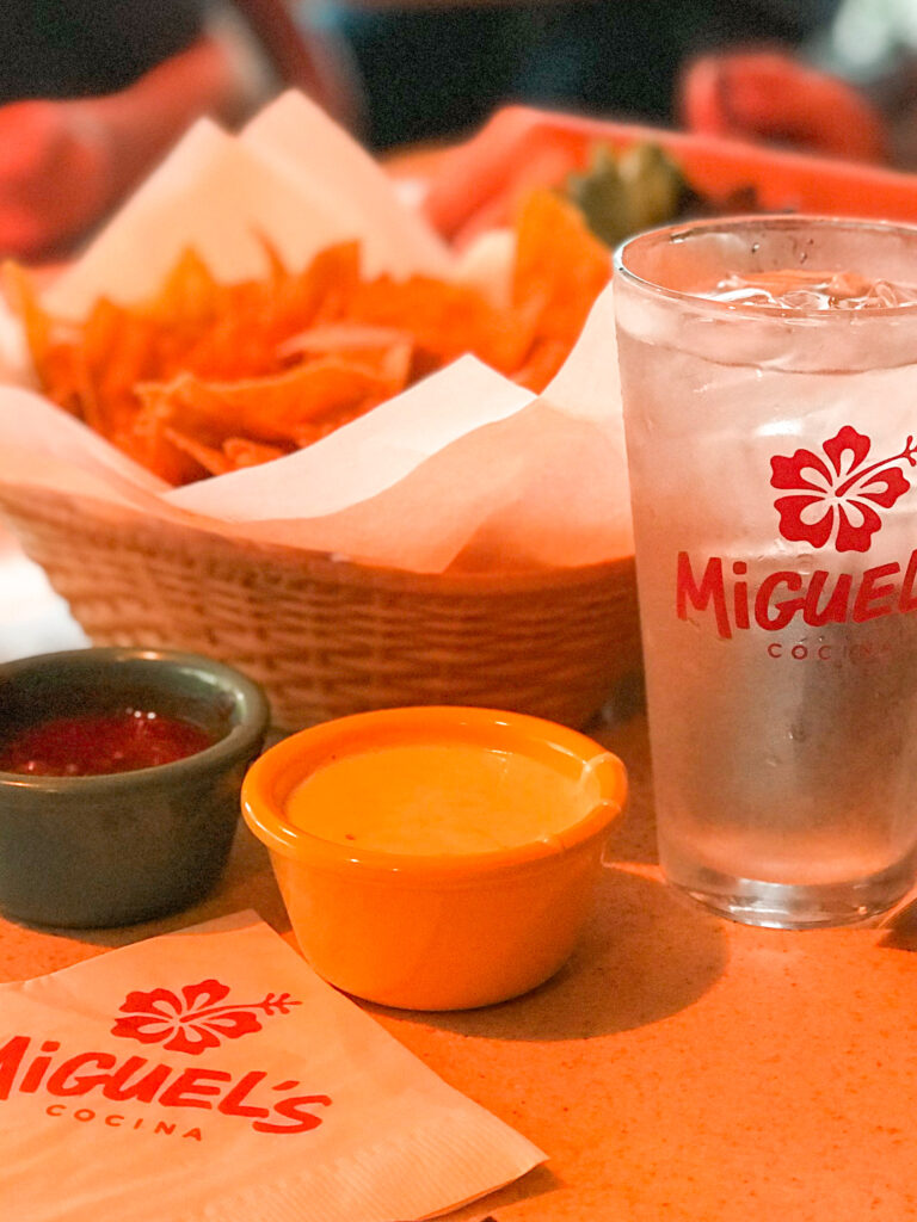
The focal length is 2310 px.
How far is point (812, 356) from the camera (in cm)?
50.4
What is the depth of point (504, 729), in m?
0.564
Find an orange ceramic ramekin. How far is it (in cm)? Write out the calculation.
Pixel: (441, 894)
Opposite edges: (275, 871), (598, 864)
Apparent span = sqrt((598 - 275)**2 + (871 - 864)**2) = 323 px
True span ~ 7.2 cm
Depth = focal length * true span / apparent span = 2310 * 7.2 / 323 = 51.5 cm
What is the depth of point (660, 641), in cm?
55.0
